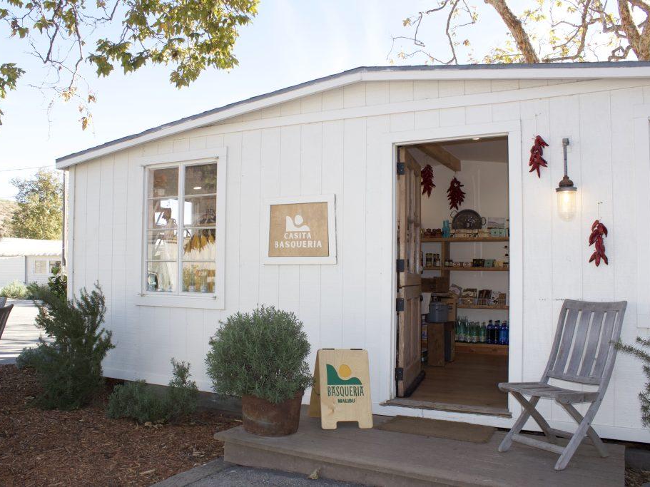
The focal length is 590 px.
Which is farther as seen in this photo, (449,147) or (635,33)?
(635,33)

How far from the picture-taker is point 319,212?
5.23m

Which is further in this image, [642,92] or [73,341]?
[73,341]

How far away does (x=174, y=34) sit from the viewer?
8961 mm

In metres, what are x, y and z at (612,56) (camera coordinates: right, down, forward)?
(5.82, -3.78, 12.12)

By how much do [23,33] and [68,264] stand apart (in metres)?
3.22

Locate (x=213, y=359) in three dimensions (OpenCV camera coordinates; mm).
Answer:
(-789, 824, 4169)

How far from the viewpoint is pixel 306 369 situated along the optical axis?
4.29 metres

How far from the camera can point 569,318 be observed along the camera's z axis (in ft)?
13.5

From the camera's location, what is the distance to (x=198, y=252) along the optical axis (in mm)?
5943

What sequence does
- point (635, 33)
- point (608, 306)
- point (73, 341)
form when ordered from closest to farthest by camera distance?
point (608, 306)
point (73, 341)
point (635, 33)

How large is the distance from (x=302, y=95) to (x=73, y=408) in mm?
3651

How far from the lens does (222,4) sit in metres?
8.97

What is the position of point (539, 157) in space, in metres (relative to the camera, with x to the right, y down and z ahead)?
(1.55, -0.63, 4.34)

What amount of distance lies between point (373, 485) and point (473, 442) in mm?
810

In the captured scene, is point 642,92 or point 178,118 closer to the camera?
point 642,92

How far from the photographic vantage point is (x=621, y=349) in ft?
10.6

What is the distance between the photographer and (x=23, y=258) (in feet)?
89.3

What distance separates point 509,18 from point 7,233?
5284 centimetres

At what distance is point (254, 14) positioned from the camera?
886cm

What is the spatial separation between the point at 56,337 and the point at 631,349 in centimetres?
486

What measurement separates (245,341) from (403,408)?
4.89 feet

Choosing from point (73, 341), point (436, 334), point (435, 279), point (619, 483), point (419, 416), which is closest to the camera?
point (619, 483)
